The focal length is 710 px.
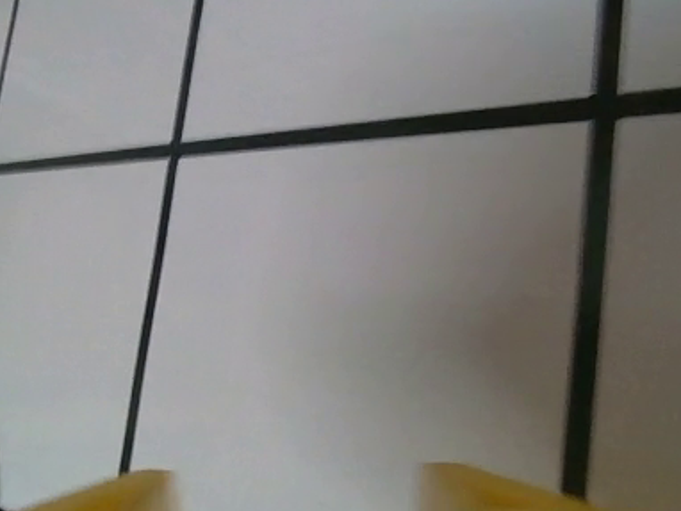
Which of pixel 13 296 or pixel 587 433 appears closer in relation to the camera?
pixel 587 433

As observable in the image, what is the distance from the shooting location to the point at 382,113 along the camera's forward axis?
0.442 ft

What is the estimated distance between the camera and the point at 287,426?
13.5 centimetres

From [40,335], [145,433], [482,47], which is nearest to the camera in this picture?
[482,47]

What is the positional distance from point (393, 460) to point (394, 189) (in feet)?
0.156

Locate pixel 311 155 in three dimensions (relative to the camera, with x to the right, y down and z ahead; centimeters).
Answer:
(-0.6, -2.0, 14.3)

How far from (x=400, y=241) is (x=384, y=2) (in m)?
0.049

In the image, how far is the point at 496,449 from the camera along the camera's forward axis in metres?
0.111

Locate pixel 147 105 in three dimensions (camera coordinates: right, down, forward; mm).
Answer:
(-51, -39, 180)

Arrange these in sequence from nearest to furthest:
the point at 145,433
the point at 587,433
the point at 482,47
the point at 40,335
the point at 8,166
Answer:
the point at 587,433, the point at 482,47, the point at 145,433, the point at 40,335, the point at 8,166

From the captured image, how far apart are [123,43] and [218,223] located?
71 millimetres

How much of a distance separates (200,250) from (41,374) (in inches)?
2.62

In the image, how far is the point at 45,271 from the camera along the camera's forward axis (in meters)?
0.194

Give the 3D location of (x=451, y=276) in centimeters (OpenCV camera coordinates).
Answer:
(1.8, 0.4, 12.0)

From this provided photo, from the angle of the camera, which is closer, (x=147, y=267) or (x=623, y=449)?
(x=623, y=449)

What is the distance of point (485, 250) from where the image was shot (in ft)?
0.386

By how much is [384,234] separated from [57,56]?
0.455 ft

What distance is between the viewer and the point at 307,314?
13.7cm

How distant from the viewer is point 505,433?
0.110 metres

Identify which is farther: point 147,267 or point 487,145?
point 147,267

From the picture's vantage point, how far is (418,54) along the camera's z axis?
0.132m

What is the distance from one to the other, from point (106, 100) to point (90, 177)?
2.2 centimetres

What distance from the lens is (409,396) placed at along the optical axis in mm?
121
